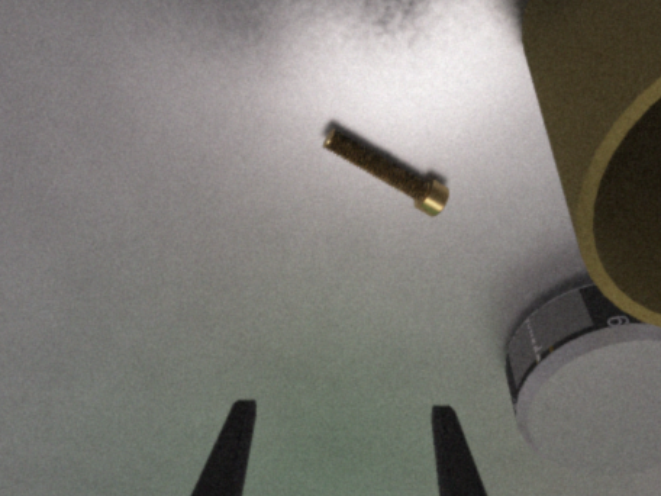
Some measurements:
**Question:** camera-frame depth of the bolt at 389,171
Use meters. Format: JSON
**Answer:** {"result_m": 0.236}

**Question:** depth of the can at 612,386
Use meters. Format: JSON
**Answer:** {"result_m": 0.254}

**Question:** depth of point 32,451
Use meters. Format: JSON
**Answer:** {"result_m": 0.346}

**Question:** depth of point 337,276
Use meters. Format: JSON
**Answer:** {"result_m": 0.275}

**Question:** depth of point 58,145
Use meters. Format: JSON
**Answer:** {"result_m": 0.248}

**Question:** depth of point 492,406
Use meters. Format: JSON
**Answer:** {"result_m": 0.313}

